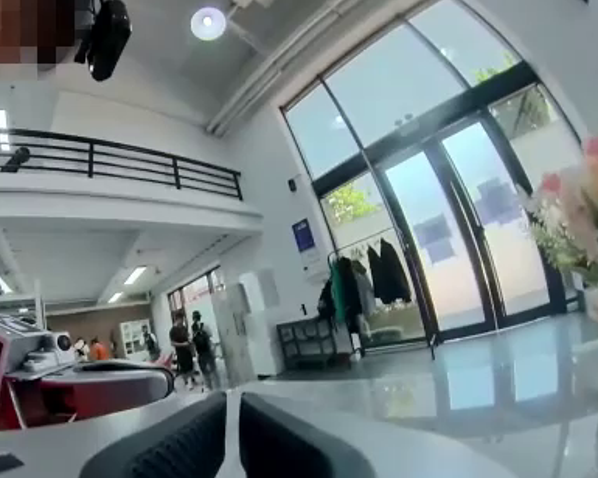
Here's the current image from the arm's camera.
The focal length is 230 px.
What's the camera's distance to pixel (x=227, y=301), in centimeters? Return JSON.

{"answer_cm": 393.5}

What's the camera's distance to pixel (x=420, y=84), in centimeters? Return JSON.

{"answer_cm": 310.9}

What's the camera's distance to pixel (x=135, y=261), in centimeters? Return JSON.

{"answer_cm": 375.7}

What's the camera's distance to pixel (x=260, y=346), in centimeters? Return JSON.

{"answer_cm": 337.5}

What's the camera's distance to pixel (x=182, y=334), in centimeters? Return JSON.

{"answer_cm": 411.3}

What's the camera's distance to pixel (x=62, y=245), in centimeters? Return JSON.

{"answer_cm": 236.1}

